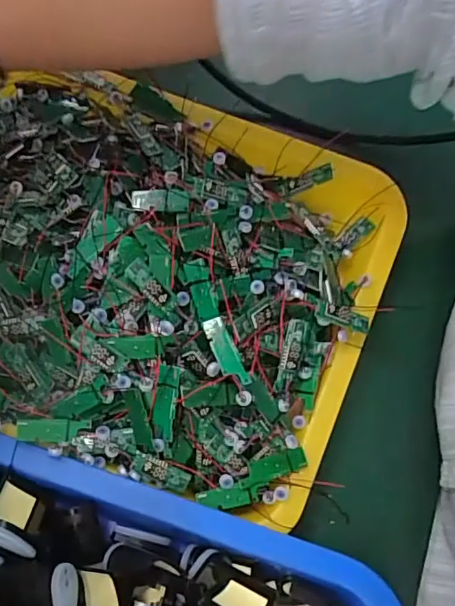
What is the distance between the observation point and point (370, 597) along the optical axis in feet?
0.932

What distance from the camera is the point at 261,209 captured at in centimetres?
35.0

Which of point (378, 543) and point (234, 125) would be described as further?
point (234, 125)

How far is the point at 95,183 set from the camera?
1.076 ft

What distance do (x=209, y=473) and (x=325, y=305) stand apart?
0.120 metres

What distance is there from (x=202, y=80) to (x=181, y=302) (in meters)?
0.185

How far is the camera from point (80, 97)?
1.218 feet

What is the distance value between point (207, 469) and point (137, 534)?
0.057 meters

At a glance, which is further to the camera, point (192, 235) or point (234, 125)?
point (234, 125)

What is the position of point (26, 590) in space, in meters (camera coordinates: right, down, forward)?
(-0.110, 0.158, 0.248)

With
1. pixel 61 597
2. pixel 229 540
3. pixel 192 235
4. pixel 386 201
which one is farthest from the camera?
pixel 386 201

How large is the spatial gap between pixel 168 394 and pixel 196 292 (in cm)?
6.3

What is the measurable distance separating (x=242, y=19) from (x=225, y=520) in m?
0.261

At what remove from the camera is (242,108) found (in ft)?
1.391

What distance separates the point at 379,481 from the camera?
1.124 ft

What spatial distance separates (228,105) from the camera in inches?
16.69

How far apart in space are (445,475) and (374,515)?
55 mm

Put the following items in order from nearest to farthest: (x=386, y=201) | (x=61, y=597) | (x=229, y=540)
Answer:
(x=61, y=597)
(x=229, y=540)
(x=386, y=201)

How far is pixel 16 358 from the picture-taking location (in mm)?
289

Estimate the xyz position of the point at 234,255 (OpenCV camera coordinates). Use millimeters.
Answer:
(-1, -25, 324)

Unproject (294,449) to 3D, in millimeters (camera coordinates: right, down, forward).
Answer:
(36, 89, 307)

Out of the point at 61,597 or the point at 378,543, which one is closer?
the point at 61,597

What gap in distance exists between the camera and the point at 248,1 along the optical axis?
280mm
